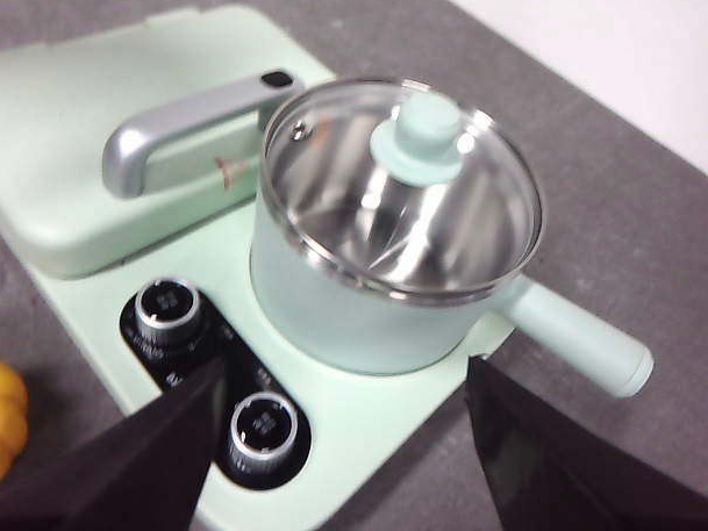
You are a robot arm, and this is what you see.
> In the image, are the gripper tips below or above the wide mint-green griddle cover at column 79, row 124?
below
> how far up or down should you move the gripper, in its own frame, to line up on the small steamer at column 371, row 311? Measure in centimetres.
4.7 centimetres down
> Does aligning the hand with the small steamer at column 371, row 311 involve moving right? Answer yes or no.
yes
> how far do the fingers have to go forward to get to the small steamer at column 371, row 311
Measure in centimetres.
12.1 centimetres
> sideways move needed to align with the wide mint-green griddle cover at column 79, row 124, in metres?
0.167 metres to the left
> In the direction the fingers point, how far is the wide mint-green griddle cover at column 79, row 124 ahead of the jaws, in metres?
0.232 metres
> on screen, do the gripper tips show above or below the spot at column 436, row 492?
above
